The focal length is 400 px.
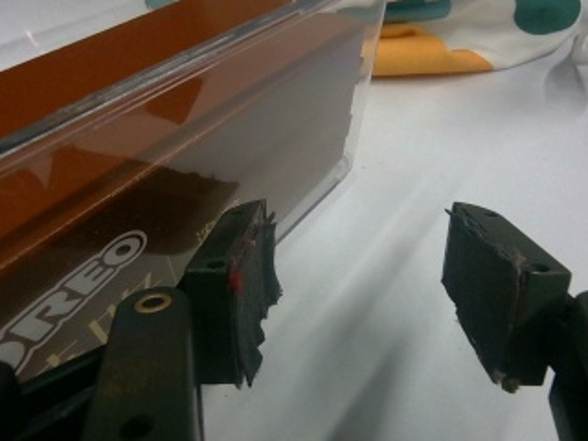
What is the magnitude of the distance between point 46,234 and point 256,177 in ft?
0.177

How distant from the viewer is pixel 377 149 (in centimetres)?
17.6

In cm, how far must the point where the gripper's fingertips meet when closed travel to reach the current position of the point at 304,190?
3.4

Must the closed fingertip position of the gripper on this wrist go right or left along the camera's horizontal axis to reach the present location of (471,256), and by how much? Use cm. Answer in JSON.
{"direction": "right", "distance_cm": 2.0}

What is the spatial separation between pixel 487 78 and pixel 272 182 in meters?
0.164

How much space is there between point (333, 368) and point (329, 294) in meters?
0.024

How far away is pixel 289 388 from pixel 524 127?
16.7 centimetres

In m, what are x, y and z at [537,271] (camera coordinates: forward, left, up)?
(0.066, -0.042, -0.009)

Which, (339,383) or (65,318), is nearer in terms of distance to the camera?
(65,318)

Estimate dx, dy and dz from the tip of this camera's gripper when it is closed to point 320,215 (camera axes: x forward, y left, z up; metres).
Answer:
(0.042, 0.007, 0.004)

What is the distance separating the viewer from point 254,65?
3.45 inches

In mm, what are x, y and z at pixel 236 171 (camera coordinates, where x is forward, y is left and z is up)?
(100, 14, 12)

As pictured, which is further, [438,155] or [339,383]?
[438,155]

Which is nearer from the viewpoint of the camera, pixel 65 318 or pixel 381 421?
pixel 65 318

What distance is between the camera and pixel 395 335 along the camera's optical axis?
0.123 metres

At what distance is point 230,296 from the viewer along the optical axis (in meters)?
0.066

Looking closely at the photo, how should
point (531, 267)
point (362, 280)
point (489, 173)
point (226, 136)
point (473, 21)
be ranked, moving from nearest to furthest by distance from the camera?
point (531, 267), point (226, 136), point (362, 280), point (489, 173), point (473, 21)

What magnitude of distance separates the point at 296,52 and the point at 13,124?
0.062 meters

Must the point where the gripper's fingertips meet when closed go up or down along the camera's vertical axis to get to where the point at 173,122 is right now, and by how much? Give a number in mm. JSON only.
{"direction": "up", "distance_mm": 21}

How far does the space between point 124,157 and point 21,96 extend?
3.3cm

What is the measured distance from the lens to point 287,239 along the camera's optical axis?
0.145 metres

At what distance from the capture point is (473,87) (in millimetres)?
208

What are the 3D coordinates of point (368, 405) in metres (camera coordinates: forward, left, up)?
(0.110, -0.021, -0.052)

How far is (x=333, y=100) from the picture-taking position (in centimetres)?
12.5

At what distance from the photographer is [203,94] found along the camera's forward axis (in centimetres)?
8.0

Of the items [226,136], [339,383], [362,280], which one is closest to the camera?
[226,136]

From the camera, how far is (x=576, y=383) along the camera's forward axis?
0.201ft
